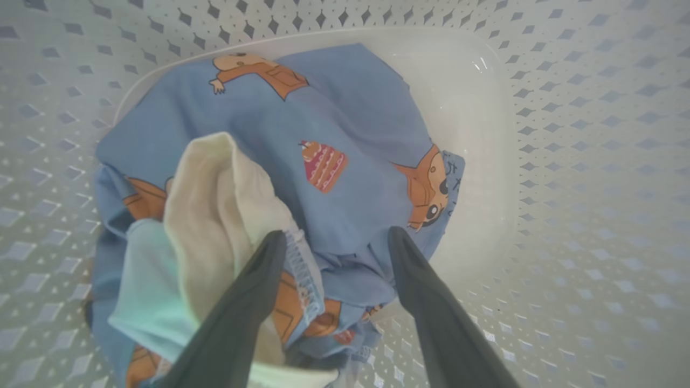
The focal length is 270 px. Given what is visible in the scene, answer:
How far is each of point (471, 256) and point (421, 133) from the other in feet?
0.350

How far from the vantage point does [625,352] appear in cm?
12.6

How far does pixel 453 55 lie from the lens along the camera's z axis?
15.6 cm

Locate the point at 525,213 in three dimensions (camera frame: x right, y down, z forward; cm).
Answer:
(13.4, 1.7, 19.1)

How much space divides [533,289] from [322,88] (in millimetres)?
191

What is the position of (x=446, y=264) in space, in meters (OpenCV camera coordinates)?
(0.079, 0.058, 0.204)

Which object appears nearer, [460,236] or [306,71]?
[306,71]

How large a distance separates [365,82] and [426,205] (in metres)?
0.082

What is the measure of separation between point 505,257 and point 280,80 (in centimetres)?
19.8

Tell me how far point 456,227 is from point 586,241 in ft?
0.258

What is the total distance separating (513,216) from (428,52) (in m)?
0.132

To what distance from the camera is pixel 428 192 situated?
0.164m

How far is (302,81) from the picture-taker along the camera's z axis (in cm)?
13.4

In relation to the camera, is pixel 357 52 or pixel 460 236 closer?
pixel 357 52

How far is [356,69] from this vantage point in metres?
0.148

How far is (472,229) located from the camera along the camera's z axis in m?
0.197

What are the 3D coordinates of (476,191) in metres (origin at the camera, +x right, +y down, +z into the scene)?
(0.097, 0.001, 0.192)

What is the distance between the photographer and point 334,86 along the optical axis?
5.79 inches

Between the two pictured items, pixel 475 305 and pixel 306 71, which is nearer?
pixel 306 71

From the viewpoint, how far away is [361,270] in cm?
12.9

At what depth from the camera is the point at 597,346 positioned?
0.136 m
